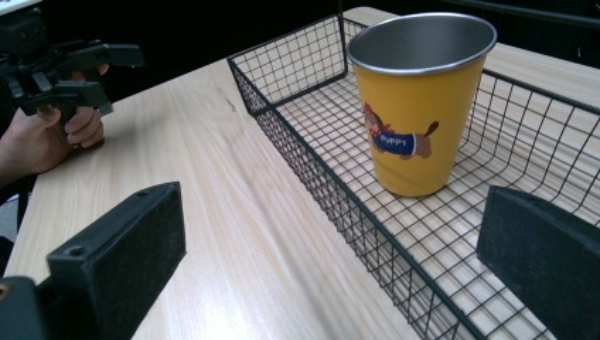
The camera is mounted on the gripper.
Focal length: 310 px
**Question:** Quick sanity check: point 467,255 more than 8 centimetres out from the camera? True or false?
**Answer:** True.

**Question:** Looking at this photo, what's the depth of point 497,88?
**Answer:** 32.0 centimetres.

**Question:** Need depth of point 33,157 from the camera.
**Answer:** 36.4 centimetres.

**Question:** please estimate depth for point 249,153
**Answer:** 33.3 centimetres.

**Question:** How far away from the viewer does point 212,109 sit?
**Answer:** 42.6 centimetres.

